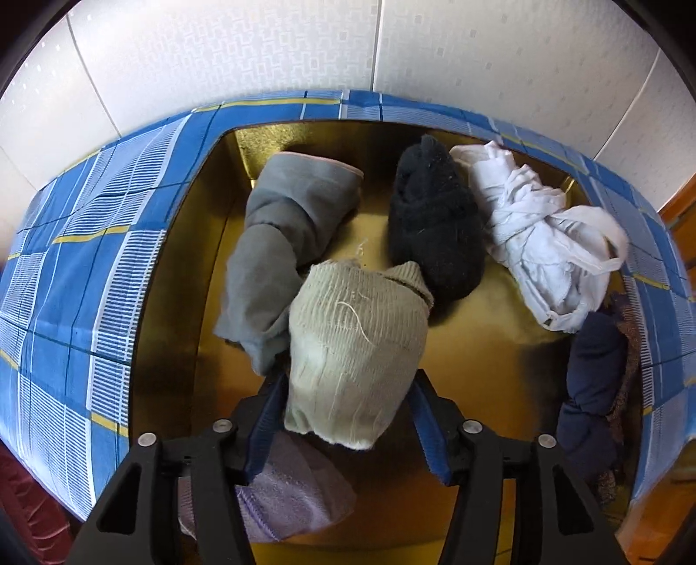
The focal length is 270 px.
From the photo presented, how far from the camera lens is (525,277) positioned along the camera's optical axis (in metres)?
0.131

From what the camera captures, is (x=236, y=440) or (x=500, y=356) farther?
(x=500, y=356)

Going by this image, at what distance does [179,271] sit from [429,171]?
142 mm

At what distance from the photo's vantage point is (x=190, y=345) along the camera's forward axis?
0.440ft

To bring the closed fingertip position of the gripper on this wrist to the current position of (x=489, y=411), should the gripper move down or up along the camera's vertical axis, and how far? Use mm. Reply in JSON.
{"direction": "down", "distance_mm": 32}

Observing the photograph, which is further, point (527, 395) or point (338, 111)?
point (338, 111)

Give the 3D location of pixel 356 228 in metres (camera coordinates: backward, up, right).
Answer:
(-0.175, 0.048, 0.007)

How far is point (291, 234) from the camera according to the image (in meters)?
0.135

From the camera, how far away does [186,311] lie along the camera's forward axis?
0.432 ft

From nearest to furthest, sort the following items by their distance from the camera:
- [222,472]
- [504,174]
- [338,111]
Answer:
1. [222,472]
2. [504,174]
3. [338,111]

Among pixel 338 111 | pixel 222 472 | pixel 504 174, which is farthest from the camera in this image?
pixel 338 111

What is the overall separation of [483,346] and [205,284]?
0.176 m

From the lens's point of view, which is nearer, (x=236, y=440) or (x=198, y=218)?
(x=236, y=440)

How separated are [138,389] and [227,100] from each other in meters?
0.323

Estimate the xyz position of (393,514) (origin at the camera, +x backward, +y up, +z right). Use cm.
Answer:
(-11.4, -12.1, 2.7)

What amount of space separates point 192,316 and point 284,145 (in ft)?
0.410

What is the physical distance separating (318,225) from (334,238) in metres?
0.028

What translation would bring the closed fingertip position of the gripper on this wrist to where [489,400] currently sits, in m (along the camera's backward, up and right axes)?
(-0.006, -0.026, 0.086)

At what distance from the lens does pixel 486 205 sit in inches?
5.28

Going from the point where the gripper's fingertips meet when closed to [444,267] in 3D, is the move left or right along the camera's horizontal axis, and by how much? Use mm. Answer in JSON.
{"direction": "right", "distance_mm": 49}

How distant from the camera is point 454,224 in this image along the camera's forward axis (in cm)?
12.4

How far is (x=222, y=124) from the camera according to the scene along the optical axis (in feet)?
0.722

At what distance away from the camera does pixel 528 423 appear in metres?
0.129

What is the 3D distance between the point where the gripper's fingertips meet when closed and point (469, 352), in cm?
7.7

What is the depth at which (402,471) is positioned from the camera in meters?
0.124

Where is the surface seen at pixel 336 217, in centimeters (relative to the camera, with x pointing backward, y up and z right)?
(-15.5, 4.9, -0.6)

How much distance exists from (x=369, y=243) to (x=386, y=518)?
0.559 ft
